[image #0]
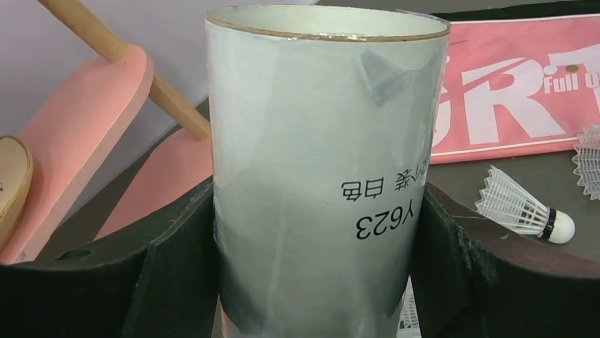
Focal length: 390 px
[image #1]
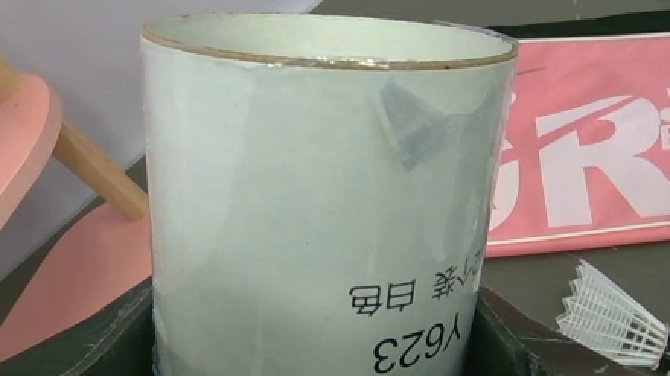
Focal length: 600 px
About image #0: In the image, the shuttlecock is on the right.
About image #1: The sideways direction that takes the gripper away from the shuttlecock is left.
